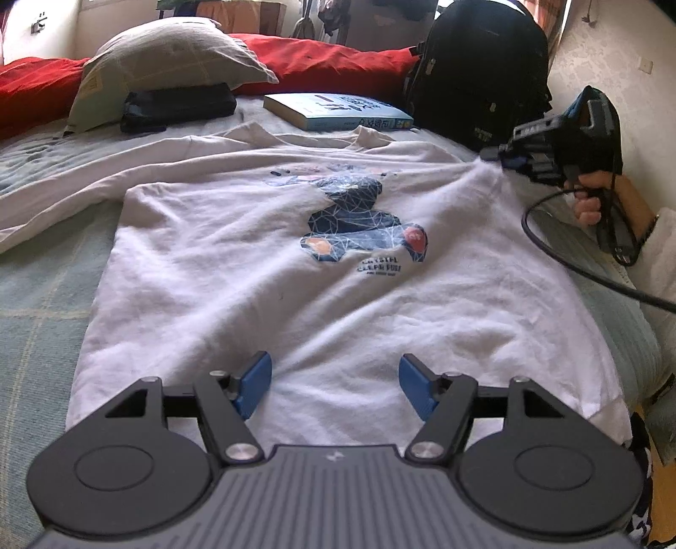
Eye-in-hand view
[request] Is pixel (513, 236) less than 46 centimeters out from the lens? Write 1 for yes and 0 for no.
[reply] 1
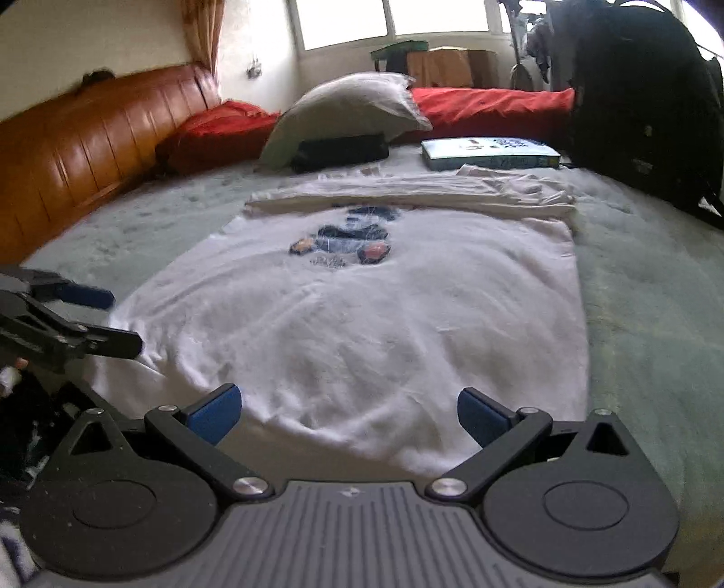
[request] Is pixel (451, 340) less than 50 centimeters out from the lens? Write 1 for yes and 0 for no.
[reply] 1
